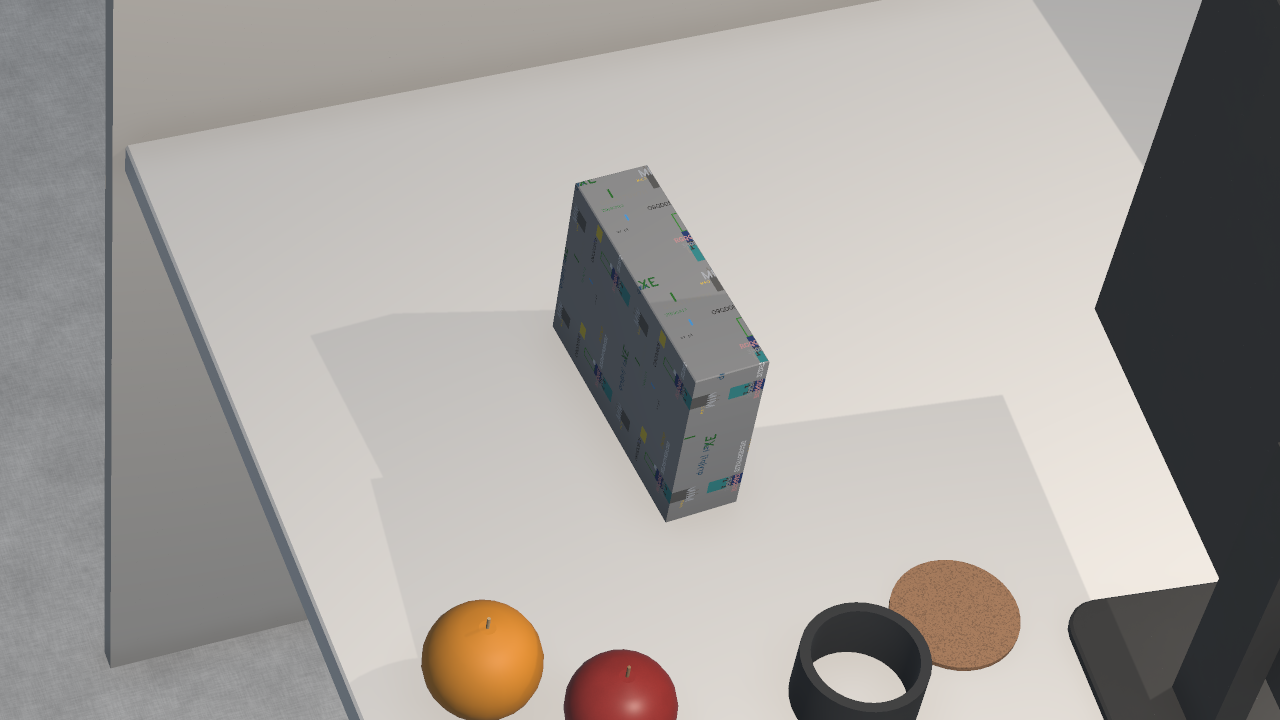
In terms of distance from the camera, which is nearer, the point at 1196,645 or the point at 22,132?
the point at 1196,645

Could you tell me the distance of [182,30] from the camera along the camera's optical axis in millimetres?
2408

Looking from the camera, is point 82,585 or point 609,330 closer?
point 609,330

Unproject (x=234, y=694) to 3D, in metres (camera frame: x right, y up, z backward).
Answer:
(-0.376, -0.310, -2.988)

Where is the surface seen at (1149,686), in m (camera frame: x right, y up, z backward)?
(0.355, -0.228, -2.249)

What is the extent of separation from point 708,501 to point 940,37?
1.831 feet

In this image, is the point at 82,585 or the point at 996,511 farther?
the point at 82,585

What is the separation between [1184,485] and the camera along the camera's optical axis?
225.5 cm

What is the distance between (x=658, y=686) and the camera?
83.79 inches

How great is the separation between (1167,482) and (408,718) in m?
0.608

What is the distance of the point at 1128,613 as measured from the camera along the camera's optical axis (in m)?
2.289

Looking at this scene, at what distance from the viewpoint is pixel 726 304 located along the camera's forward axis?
2.235 meters

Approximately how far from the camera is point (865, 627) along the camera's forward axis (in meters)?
2.225

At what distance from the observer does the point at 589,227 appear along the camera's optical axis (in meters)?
2.291

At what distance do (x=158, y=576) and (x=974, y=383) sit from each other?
2.815 ft

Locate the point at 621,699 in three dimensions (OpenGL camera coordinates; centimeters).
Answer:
(-1.2, -22.3, -211.5)

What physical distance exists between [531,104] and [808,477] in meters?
0.416

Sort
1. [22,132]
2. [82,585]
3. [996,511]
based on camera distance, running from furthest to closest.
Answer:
[22,132], [82,585], [996,511]

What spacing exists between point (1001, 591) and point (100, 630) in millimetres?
1052

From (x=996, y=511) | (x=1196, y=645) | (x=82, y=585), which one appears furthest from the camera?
(x=82, y=585)

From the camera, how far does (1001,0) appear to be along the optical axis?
2714 millimetres

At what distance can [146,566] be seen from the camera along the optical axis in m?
2.892

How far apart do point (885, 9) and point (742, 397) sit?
0.578 m
